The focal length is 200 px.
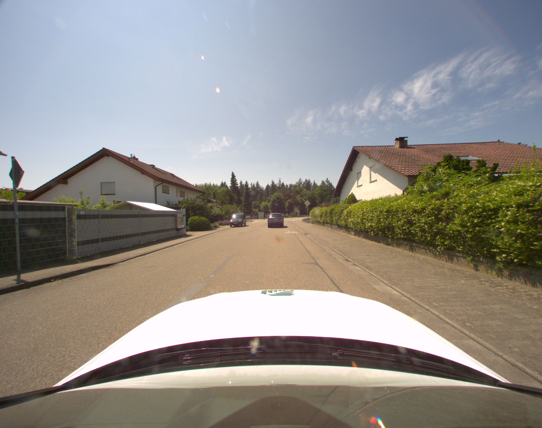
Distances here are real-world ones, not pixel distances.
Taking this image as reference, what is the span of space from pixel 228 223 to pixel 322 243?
22655mm

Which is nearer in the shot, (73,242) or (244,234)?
(73,242)

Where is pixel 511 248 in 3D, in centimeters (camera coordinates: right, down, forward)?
(447, 67, 382)

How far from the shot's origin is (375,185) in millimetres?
17375

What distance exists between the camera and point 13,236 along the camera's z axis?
19.5ft

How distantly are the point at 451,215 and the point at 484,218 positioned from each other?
64 centimetres

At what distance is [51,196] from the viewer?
20599mm

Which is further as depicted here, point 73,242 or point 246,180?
point 246,180

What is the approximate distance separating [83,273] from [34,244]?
2.31 m

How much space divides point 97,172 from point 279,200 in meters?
58.4

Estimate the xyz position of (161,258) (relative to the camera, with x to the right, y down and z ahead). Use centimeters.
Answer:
(-420, 167, 750)

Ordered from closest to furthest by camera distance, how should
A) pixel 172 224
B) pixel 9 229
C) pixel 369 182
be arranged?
1. pixel 9 229
2. pixel 172 224
3. pixel 369 182

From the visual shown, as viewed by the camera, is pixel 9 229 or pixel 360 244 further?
pixel 360 244

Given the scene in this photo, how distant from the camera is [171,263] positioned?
6678 mm

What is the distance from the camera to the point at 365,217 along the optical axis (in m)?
9.62

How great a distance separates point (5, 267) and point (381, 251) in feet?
38.3

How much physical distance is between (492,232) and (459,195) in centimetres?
141

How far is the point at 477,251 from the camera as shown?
4.57m

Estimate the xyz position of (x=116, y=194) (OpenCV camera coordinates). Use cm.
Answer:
(-1602, -179, 2055)

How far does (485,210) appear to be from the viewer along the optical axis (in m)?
4.24

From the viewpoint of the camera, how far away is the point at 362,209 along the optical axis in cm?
1012

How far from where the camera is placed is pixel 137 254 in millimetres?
8378

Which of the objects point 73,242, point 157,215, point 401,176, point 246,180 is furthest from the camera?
point 246,180
